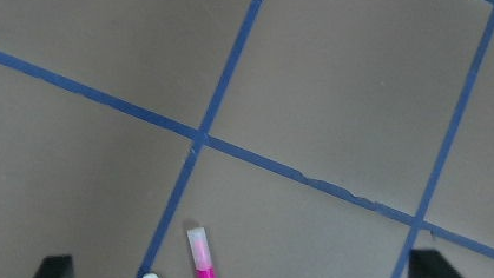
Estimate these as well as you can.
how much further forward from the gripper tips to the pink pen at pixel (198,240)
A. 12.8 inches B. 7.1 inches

A.

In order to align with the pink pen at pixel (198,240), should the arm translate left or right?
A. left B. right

A.

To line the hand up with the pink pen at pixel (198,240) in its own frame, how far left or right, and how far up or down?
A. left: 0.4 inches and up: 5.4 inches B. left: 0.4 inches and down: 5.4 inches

B.

